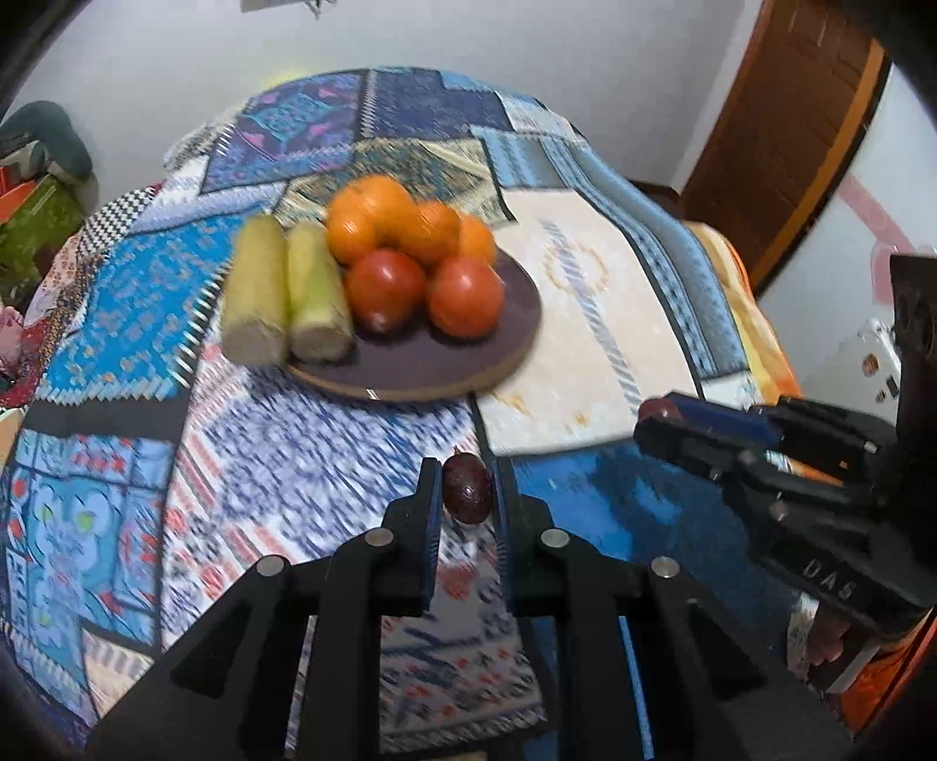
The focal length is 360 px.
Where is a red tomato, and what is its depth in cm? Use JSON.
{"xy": [385, 286], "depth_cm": 18.3}
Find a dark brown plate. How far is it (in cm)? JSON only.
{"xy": [417, 366], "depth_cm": 19.7}
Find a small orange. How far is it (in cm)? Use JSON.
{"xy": [431, 239], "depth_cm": 19.1}
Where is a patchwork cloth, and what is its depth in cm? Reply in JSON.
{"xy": [232, 474], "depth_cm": 14.2}
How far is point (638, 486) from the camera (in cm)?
18.2
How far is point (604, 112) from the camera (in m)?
1.29
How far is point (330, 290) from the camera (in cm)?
17.1
